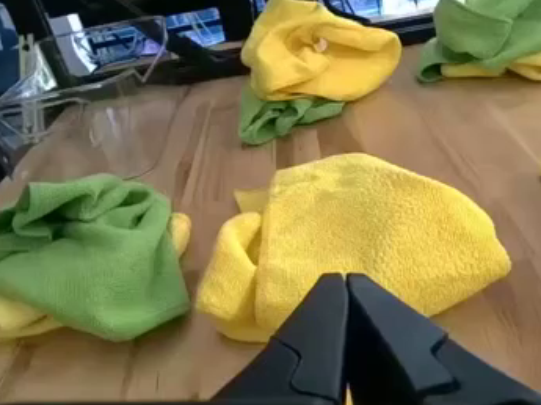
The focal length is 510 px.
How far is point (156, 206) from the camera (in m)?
0.40
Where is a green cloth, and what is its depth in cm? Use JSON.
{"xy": [537, 8], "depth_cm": 56.4}
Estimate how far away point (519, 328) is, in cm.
29.1
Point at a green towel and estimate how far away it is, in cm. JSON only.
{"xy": [74, 255], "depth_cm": 34.0}
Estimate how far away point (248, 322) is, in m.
0.30
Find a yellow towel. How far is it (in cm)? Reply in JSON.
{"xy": [314, 55], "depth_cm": 55.4}
